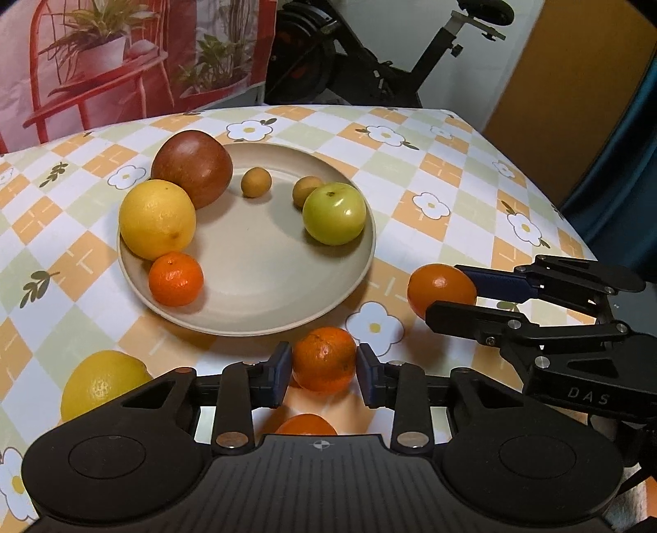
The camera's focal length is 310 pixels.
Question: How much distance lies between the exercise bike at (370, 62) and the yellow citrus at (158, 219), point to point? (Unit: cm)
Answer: around 96.6 centimetres

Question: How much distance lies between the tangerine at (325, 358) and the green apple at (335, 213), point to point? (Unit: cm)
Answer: around 10.7 centimetres

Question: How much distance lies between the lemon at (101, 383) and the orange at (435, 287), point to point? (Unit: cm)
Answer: around 17.7 centimetres

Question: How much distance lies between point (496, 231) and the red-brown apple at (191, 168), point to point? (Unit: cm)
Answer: around 30.7 centimetres

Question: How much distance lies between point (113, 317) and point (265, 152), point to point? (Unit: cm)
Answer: around 20.1 centimetres

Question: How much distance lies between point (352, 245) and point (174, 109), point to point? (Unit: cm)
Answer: around 90.9 centimetres

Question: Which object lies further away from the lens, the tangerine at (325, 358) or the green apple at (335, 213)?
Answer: the green apple

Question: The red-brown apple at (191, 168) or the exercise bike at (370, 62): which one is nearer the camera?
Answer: the red-brown apple

